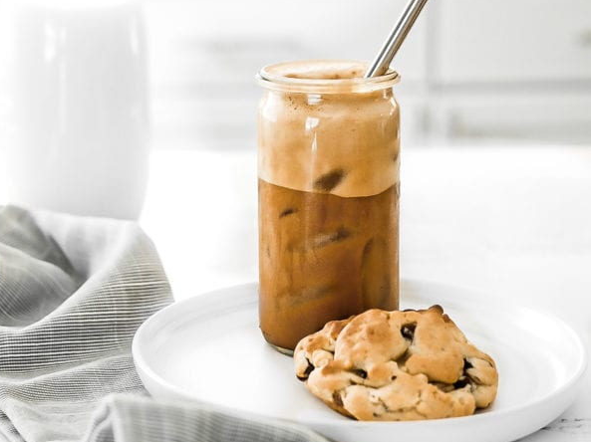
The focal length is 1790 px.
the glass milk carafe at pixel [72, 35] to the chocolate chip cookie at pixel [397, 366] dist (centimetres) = 35
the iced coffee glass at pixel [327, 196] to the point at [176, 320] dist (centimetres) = 10
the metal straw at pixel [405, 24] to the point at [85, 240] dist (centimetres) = 24
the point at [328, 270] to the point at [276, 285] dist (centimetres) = 3
